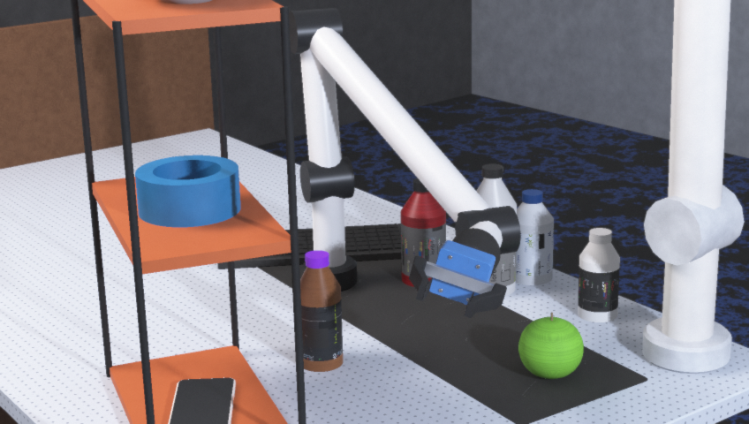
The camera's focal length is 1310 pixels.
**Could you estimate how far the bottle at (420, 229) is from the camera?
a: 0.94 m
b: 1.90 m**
b

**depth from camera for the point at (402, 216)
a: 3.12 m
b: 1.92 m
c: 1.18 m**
b

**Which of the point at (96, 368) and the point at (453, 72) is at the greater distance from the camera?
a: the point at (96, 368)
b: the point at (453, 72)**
b

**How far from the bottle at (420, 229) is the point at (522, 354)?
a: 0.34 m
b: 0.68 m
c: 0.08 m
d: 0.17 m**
a

